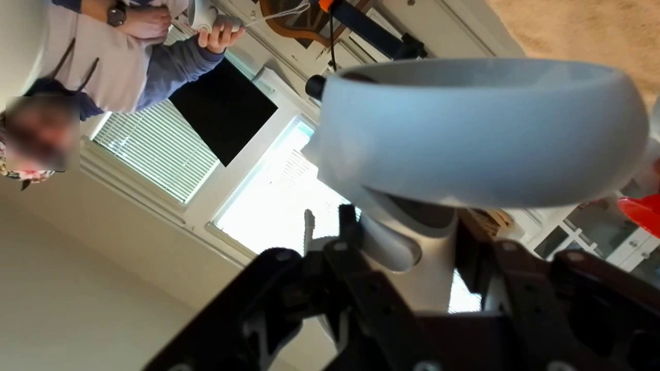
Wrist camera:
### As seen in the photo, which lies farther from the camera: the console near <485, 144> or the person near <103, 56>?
person

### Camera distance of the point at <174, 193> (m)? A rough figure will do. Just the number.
2.0

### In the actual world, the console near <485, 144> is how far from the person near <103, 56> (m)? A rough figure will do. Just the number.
1.1

